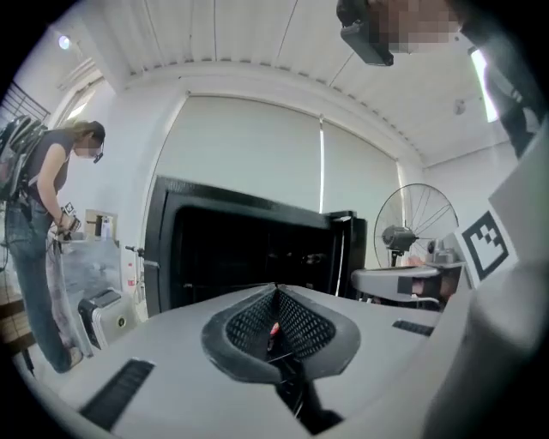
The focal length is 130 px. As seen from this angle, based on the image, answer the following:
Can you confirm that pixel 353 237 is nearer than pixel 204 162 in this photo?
Yes

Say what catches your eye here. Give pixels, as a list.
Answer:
- black fridge (244, 253)

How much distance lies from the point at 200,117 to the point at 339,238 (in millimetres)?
1747

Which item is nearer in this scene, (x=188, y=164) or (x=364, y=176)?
(x=188, y=164)

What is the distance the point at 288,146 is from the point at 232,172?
0.683m

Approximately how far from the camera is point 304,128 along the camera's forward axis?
55.12 inches

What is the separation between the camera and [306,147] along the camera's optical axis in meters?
1.376

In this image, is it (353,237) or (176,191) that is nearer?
(176,191)

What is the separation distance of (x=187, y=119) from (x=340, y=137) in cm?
196.9

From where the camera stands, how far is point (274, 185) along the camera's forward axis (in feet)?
4.094

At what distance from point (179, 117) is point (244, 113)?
2.501 feet

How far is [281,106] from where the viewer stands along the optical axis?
4.449ft

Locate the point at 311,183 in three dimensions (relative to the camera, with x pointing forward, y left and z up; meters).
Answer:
(1.347, -0.417, 0.386)

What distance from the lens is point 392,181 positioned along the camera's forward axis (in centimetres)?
174.8

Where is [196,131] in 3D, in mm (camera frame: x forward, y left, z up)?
(1106, 820, 926)

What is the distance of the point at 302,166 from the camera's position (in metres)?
1.338

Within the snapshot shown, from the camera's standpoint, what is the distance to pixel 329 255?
29.2 cm

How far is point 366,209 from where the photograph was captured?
4.973ft
